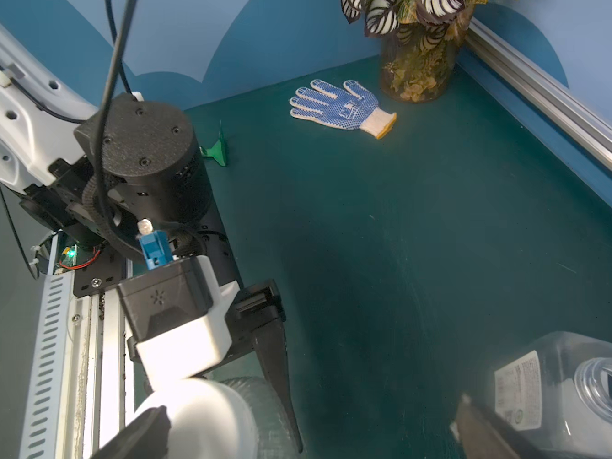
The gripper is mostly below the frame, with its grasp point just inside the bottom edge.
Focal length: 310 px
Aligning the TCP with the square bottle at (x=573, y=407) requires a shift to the right.
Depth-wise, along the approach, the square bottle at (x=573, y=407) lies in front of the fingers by 3.5 inches.
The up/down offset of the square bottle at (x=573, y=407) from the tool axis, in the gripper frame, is 4.1 inches down.
